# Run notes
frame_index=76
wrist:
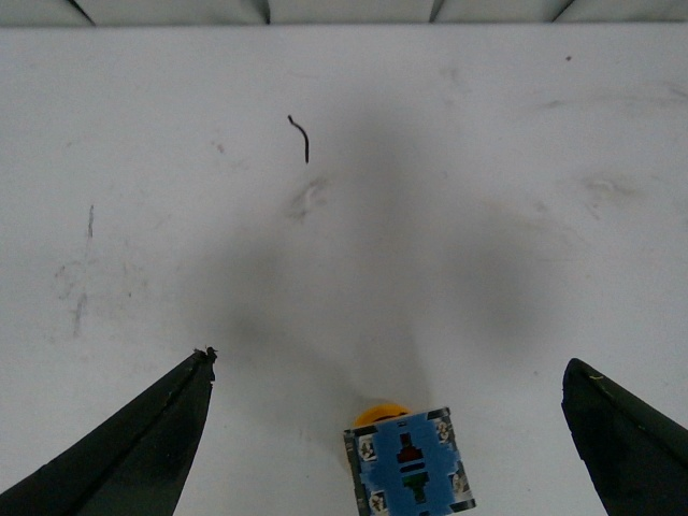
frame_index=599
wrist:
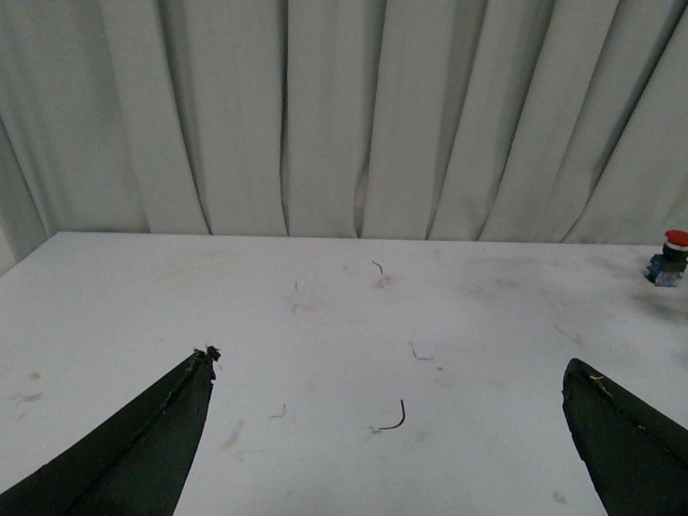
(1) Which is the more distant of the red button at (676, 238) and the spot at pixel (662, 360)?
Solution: red button at (676, 238)
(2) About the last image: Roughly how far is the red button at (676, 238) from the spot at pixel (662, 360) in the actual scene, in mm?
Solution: 203
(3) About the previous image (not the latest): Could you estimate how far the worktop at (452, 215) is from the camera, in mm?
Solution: 239
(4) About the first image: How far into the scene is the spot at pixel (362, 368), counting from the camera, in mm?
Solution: 211
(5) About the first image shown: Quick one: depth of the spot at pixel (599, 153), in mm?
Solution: 254
